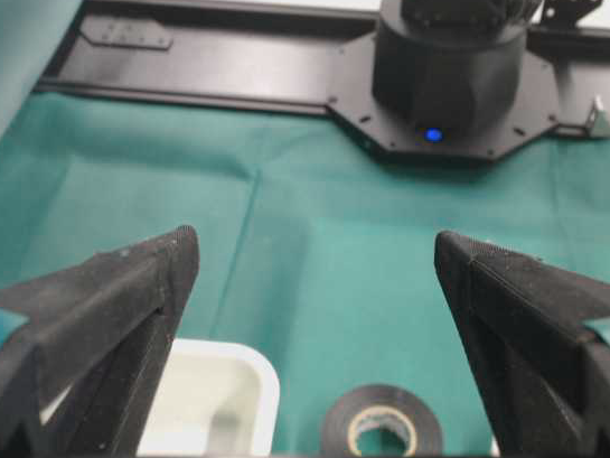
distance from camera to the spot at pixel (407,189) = 569 mm.
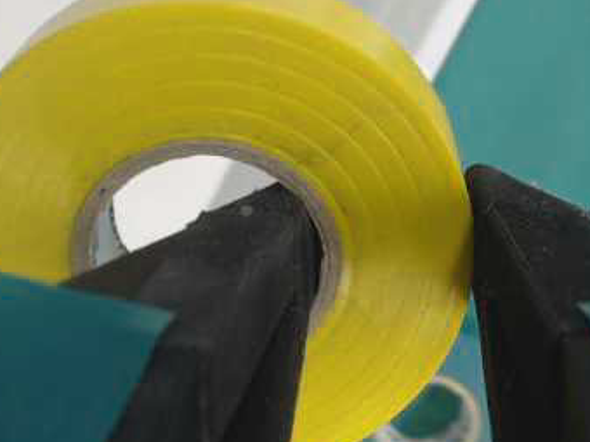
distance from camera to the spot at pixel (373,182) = 144 mm.
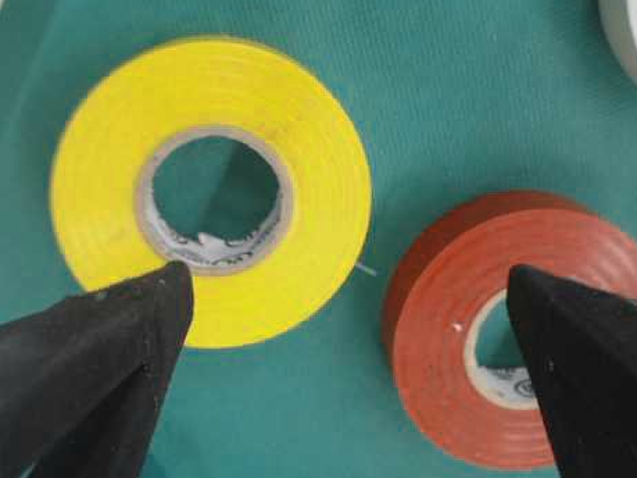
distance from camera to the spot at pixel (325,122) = 208 mm.
